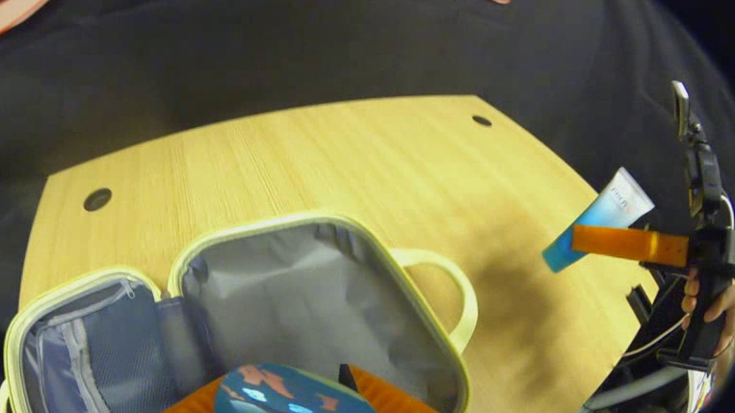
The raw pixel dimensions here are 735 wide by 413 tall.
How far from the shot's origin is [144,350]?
0.216 meters

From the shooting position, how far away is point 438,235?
0.457 metres

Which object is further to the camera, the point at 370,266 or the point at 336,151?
the point at 336,151

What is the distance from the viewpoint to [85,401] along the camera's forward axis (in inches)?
5.97

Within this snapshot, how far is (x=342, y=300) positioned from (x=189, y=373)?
0.636ft

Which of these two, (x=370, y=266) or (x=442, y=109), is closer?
(x=370, y=266)

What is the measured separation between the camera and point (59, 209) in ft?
1.165

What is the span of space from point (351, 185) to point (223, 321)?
309 mm

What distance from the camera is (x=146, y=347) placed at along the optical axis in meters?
0.219

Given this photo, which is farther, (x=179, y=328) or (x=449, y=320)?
(x=449, y=320)

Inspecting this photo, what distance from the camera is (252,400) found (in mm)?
69

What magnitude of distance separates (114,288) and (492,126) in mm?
874

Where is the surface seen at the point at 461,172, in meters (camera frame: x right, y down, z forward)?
(0.186, -0.076, 0.581)

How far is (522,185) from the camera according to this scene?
600 mm

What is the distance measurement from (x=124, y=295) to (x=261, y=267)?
16.9cm

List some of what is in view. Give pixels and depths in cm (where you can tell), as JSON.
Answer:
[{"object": "blue-and-white tube", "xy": [600, 218]}, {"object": "suitcase", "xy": [303, 299], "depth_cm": 33.5}, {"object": "wooden table", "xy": [361, 165], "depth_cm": 54.6}]

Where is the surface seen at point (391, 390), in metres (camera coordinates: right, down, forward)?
(0.014, 0.082, 0.103)

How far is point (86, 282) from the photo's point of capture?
217 millimetres
